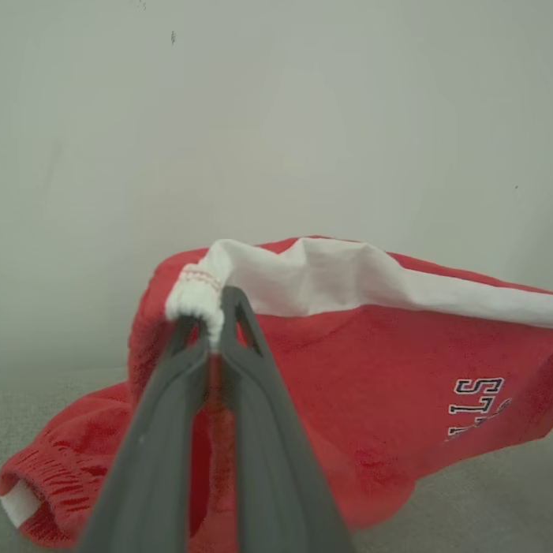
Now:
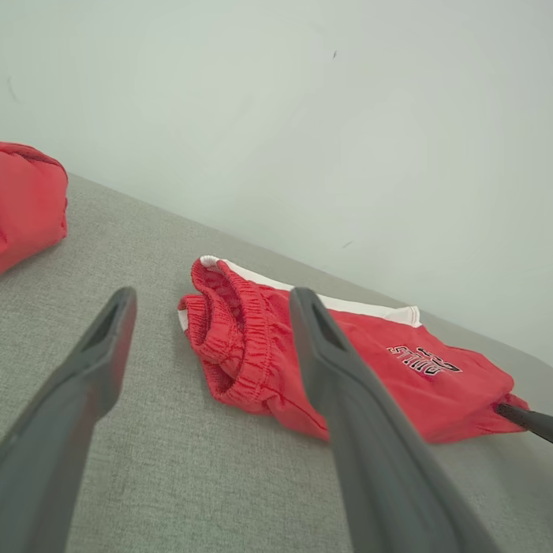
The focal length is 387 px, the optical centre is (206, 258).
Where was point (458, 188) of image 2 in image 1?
[385, 178]
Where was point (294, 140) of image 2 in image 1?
[163, 182]
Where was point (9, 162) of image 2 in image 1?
out of view
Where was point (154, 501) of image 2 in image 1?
out of view
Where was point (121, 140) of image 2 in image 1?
out of view
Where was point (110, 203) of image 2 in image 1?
out of view
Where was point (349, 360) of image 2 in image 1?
on the gripper
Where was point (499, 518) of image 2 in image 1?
out of view
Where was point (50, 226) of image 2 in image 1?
out of view
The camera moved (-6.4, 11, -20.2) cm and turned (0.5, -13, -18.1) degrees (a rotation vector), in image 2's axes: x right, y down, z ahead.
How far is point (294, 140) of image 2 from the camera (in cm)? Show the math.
In image 1: (163, 182)
Lens distortion: small
Corrected for the turn = (163, 182) rotated by (-0.5, 13, 18.1) degrees = (275, 189)
Shift in y = 189 - 140 = 49 px
Pixels from centre = 189 - 258 = -69 px
Depth = (focal length · move down - pixels from centre · move ahead) / shift = (387 · 11 - (-69) · (-20.2)) / 49 = (4257 - 1393.8) / 49 = 2863.2 / 49 = 58.4 cm
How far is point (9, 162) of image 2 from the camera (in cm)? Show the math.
In image 1: out of view, so can't triangulate
Estimated depth ≈ 23.7 cm
